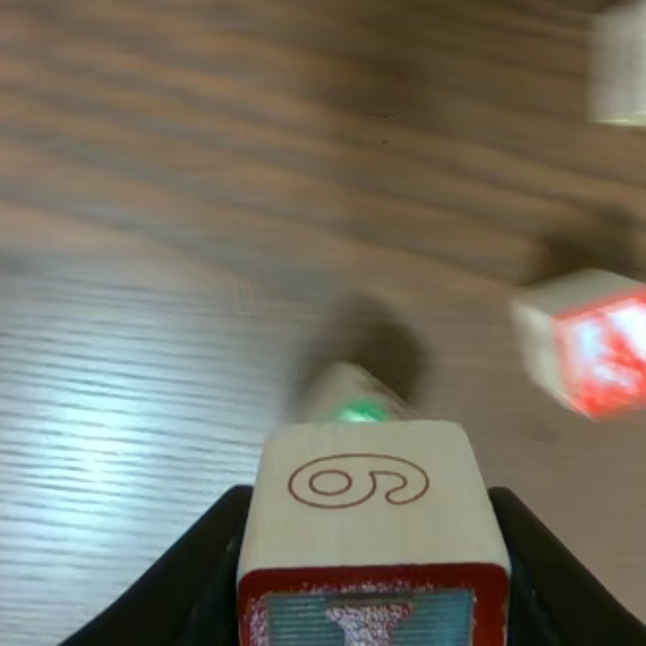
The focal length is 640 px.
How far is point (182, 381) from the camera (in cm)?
19.0
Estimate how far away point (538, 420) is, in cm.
20.7
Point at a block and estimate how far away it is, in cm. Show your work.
Pixel: (375, 558)
Edges: (245, 533), (499, 533)
Size in the image = 499 - 245 = 254 px
Physical size ≈ 2.9 cm
Distance = focal length × physical size / size in the image = 640 × 2.9 / 254 = 7.3 cm
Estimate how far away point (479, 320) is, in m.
0.198
